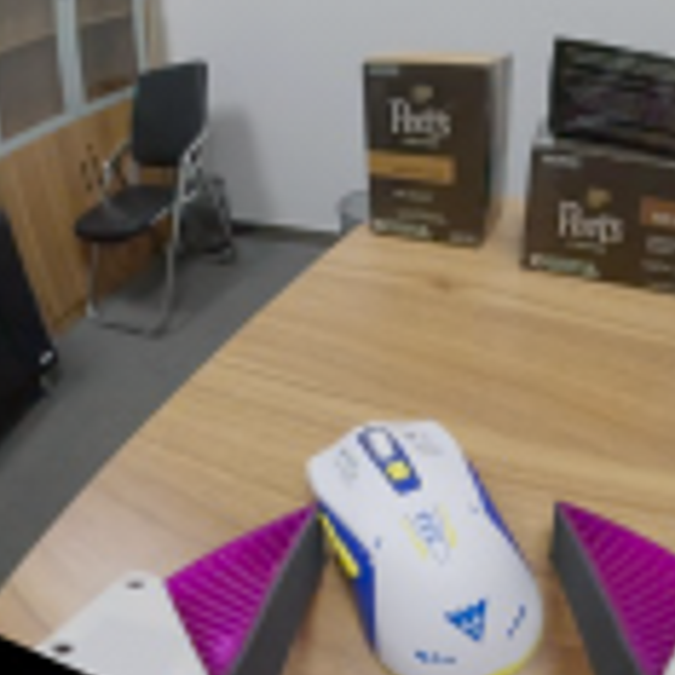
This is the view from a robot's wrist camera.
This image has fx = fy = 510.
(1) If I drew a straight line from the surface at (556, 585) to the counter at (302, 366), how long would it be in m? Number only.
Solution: 0.185
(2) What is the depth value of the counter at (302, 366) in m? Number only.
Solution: 0.298
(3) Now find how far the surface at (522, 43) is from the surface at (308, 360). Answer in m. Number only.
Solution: 1.423
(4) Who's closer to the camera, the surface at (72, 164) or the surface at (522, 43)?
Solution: surface at (522, 43)
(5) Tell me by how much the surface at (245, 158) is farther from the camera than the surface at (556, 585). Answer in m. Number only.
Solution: 1.852
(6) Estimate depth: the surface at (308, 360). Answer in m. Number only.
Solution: 0.300
